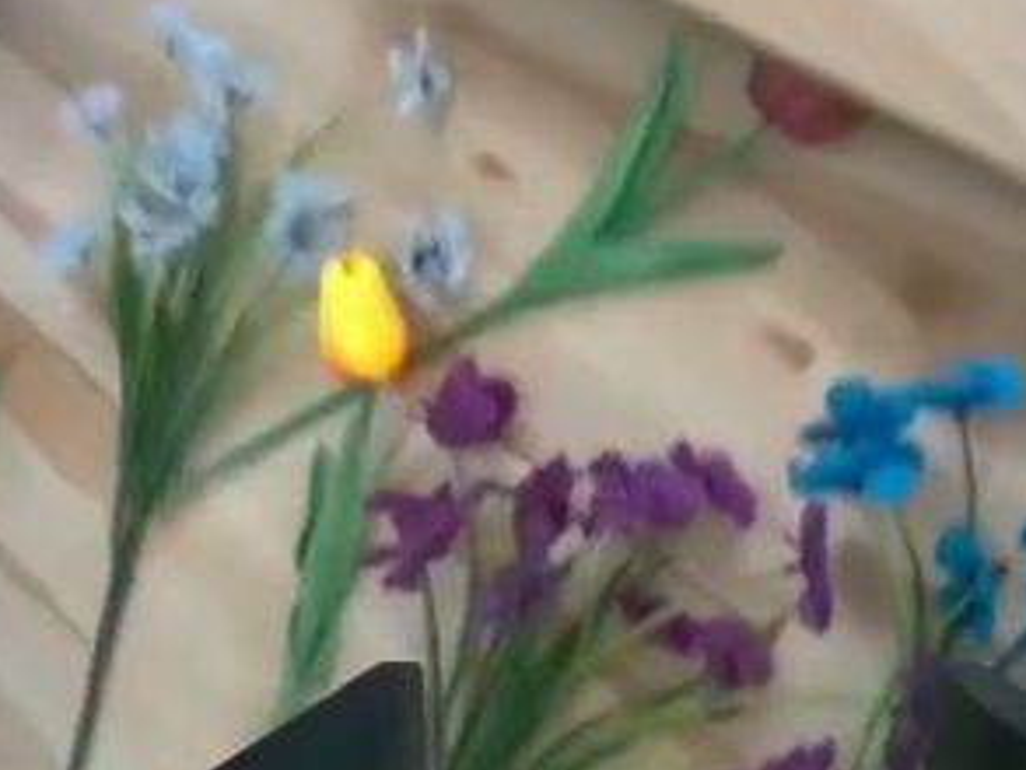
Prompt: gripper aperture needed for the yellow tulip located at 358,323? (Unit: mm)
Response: 32 mm

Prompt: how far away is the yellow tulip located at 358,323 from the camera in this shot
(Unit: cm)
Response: 40.7 cm

